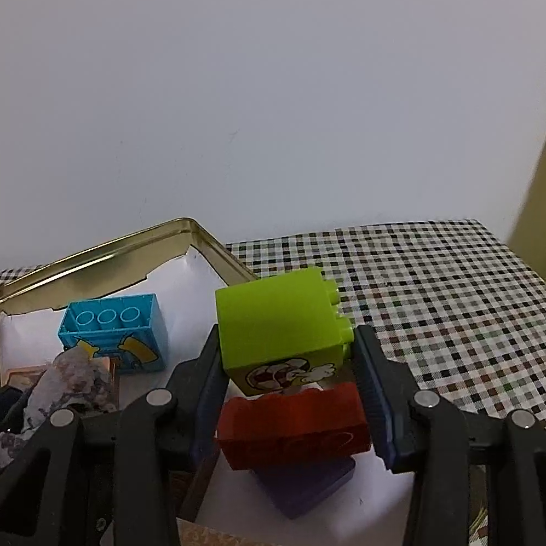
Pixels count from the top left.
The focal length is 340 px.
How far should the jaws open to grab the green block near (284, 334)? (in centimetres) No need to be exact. 4 centimetres
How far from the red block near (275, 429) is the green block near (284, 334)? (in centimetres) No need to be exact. 4 centimetres
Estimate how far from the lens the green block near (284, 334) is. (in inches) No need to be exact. 4 inches
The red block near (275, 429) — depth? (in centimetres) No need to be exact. 11 centimetres
